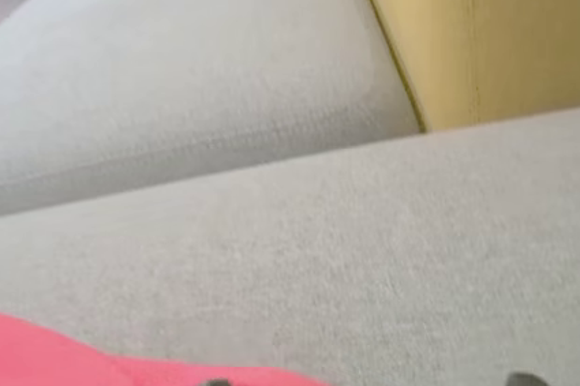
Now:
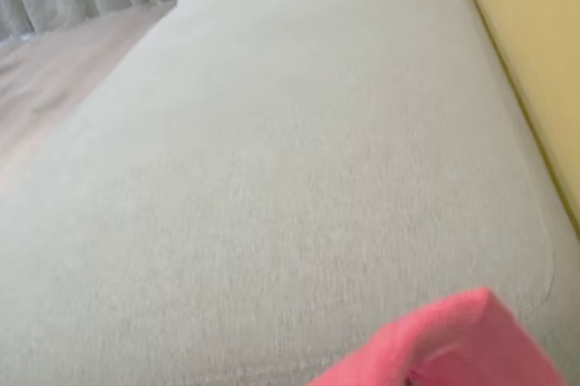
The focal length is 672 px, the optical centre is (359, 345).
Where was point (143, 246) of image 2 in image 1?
[69, 81]
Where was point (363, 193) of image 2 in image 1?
[239, 42]
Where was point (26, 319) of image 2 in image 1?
out of view
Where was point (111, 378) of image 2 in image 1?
[49, 159]
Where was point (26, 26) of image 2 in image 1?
out of view
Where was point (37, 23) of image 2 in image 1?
out of view
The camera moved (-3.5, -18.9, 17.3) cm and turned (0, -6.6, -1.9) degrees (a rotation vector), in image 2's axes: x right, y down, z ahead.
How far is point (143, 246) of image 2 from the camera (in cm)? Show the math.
Match in image 1: (69, 81)
Lens distortion: small
Corrected for the turn = (69, 81) rotated by (0, 6.6, 1.9) degrees = (165, 84)
Parallax in y = 84 - 246 = -162 px
Pixels from centre = 84 - 345 = -261 px
Depth = (focal length * move down - pixels from centre * move ahead) / parallax = (672 * (-18.9) - (-261) * 17.3) / (-162) = (-12700.8 - (-4515.3)) / (-162) = -8185.5 / (-162) = 50.5 cm
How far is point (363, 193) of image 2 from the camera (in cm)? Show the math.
Match in image 1: (239, 42)
Lens distortion: small
Corrected for the turn = (239, 42) rotated by (0, 6.6, 1.9) degrees = (328, 43)
Parallax in y = 43 - 193 = -150 px
Pixels from centre = 43 - 345 = -302 px
Depth = (focal length * move down - pixels from centre * move ahead) / parallax = (672 * (-18.9) - (-302) * 17.3) / (-150) = (-12700.8 - (-5224.6)) / (-150) = -7476.2 / (-150) = 49.8 cm
